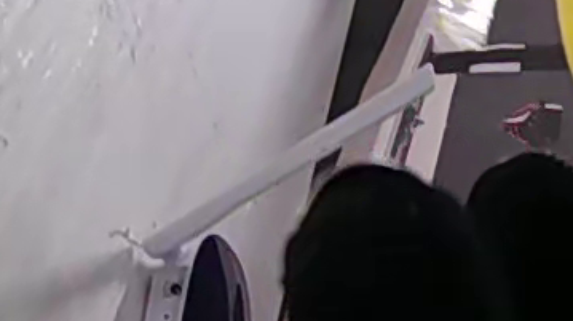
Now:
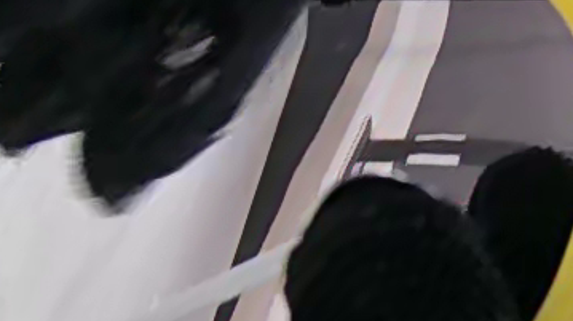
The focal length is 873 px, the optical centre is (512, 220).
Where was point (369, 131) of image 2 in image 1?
[432, 45]
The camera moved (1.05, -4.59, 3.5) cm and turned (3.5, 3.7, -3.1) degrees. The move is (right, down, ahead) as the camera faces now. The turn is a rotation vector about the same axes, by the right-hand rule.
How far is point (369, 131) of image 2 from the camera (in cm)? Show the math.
In image 1: (432, 45)
Lens distortion: small
Corrected for the turn = (432, 45) rotated by (-3.5, -3.7, 3.1) degrees = (384, 93)
Shift in y = 93 - 131 = -38 px
Pixels from centre = 93 - 220 = -127 px
Depth = (focal length * move down - pixels from centre * move ahead) / shift = (873 * (-4.59) - (-127) * 3.5) / (-38) = (-4007.07 - (-444.5)) / (-38) = -3562.57 / (-38) = 93.8 cm
